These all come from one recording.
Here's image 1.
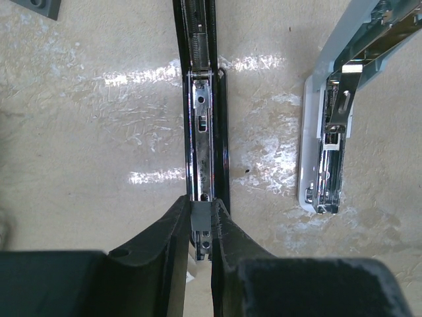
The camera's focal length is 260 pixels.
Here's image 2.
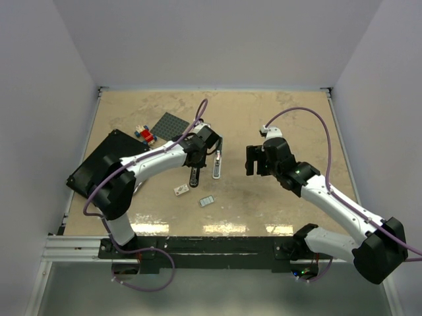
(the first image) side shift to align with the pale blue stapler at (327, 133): Right by 8 centimeters
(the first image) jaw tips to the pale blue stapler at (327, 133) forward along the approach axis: 4 centimeters
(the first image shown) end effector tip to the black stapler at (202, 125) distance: 5 centimeters
